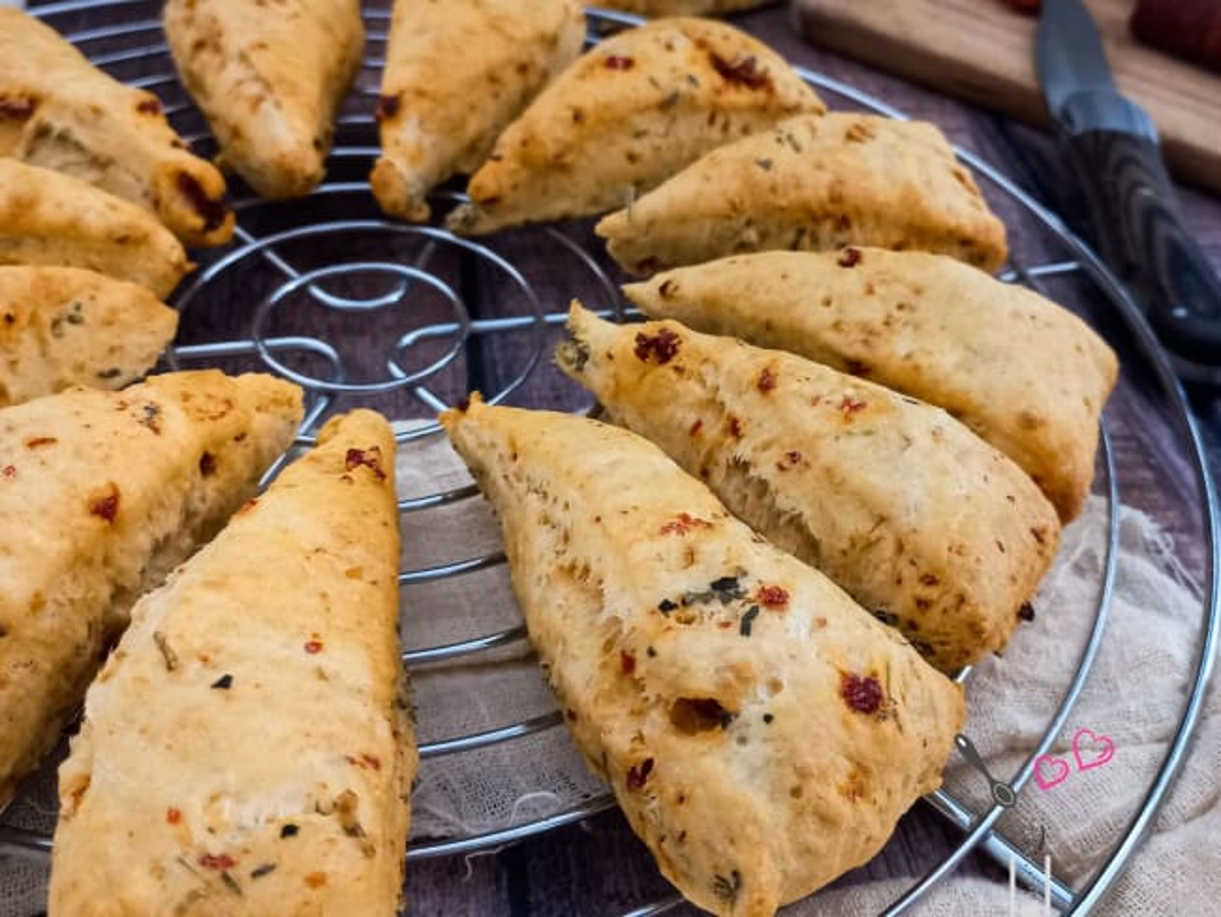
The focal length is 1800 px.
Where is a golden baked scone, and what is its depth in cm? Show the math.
Position in the image: (836, 478)
Opposite edges: (570, 320), (1032, 590)
Apparent span = √((1032 − 570)² + (590 − 320)²) = 535 px
Physical span ≈ 9.5 cm
Distance from the camera = focal length × physical span ÷ apparent span = 1800 × 9.5 ÷ 535 = 32.0 cm
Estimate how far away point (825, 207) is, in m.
0.381
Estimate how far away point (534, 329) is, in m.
0.397
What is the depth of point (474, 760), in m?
0.313
